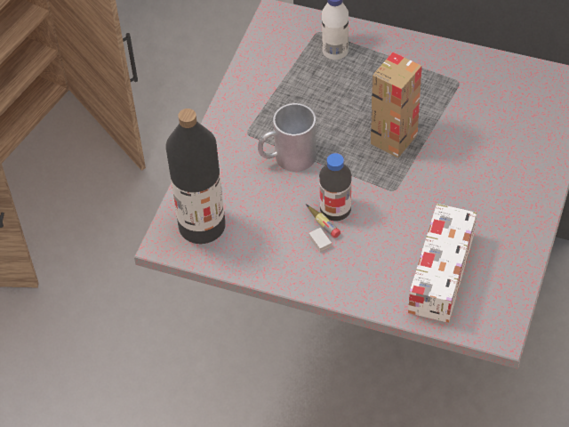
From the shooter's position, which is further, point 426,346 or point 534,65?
point 426,346

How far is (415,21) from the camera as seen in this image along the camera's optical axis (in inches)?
124.34

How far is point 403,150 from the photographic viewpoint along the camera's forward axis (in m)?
2.677

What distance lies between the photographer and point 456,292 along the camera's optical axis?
246.1 cm

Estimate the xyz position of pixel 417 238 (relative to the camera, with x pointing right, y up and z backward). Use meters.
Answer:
(0.244, -0.046, -2.559)

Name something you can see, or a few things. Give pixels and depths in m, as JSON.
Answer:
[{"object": "mug", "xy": [292, 138], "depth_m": 2.582}]

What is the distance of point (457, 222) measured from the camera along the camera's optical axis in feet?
8.176

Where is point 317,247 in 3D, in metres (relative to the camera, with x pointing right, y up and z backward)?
(0.061, -0.062, -2.547)

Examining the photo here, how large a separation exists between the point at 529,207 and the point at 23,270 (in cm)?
143.8

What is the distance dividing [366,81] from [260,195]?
351mm

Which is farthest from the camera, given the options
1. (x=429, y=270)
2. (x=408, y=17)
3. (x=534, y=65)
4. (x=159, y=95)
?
(x=159, y=95)

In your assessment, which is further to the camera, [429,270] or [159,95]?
[159,95]

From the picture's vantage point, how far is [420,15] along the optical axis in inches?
123.51

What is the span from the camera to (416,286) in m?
2.413

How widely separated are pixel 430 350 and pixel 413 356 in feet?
0.149

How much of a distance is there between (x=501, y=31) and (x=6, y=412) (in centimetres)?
146.8

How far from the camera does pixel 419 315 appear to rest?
2458 millimetres

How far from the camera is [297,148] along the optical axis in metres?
2.605
